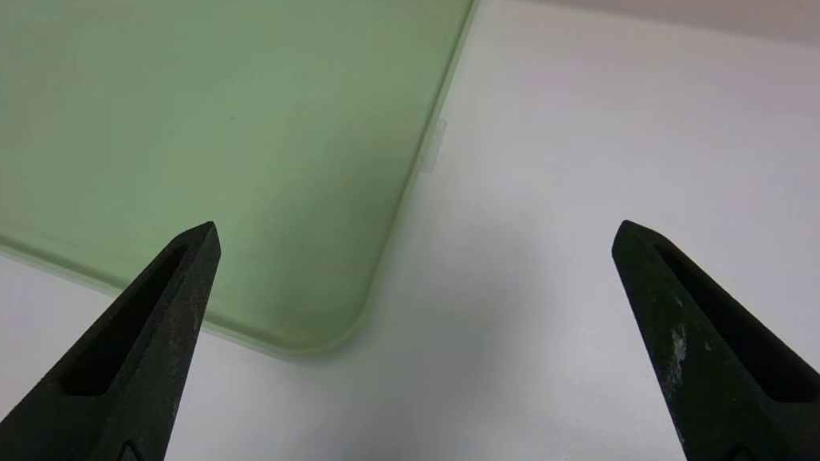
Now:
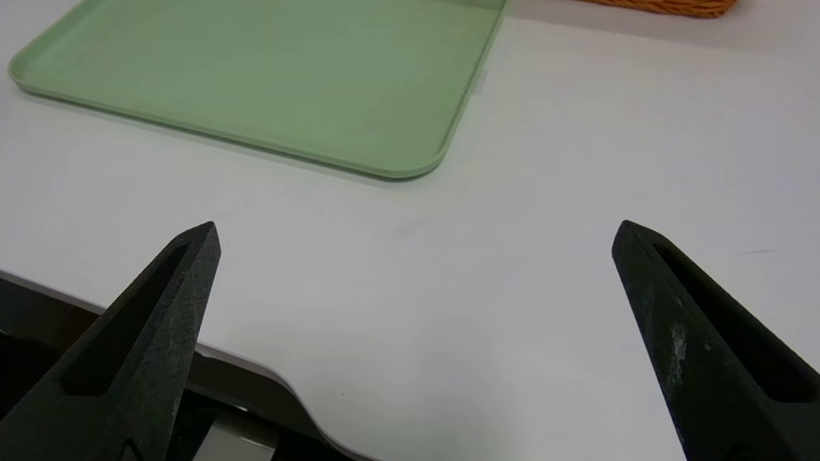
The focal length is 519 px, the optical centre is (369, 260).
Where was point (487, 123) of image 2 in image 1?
[439, 228]
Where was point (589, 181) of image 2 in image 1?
[581, 344]
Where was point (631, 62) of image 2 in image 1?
[672, 88]
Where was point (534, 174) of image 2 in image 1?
[501, 330]
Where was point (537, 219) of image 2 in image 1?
[498, 416]
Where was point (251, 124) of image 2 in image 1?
[116, 242]
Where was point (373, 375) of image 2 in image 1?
out of view
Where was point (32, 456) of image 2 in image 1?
on the gripper
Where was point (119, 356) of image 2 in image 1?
on the gripper
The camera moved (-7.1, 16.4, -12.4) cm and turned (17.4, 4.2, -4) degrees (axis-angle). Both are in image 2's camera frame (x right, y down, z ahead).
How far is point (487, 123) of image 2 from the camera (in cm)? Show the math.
In image 1: (439, 228)
Lens distortion: small
Without the rotation = (439, 228) rotated by (-17.4, -4.2, 4) degrees = (398, 392)
Shift in y = 392 - 123 = 269 px
Pixels from centre = 392 - 260 = 132 px
Depth = (focal length * move down - pixels from centre * move ahead) / shift = (519 * 16.4 - 132 * (-12.4)) / 269 = (8511.6 - (-1636.8)) / 269 = 10148.4 / 269 = 37.7 cm
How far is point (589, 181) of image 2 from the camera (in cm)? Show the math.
In image 1: (581, 344)
Lens distortion: small
Without the rotation = (581, 344) rotated by (-17.4, -4.2, 4) degrees = (545, 530)
Shift in y = 530 - 181 = 349 px
Pixels from centre = 530 - 260 = 270 px
Depth = (focal length * move down - pixels from centre * move ahead) / shift = (519 * 16.4 - 270 * (-12.4)) / 349 = (8511.6 - (-3348)) / 349 = 11859.6 / 349 = 34.0 cm
